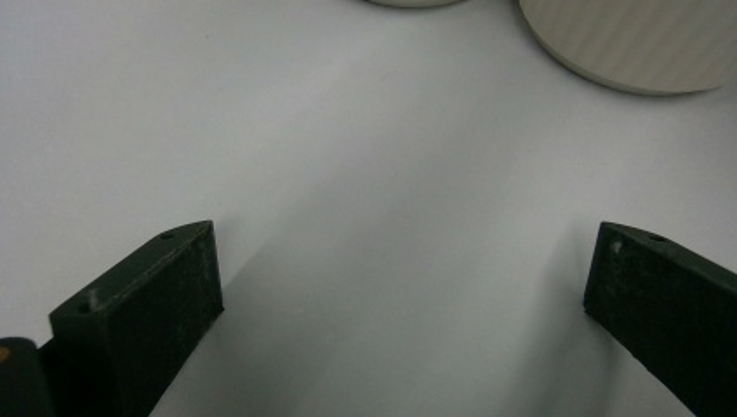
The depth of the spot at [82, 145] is 5 in.
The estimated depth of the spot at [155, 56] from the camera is 5 in.
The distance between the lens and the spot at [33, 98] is 5 in.
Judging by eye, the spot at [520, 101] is 5 in from the camera.
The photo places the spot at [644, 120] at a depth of 5 in.
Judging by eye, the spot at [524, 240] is 4 in from the camera.
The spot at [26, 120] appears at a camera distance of 5 in.
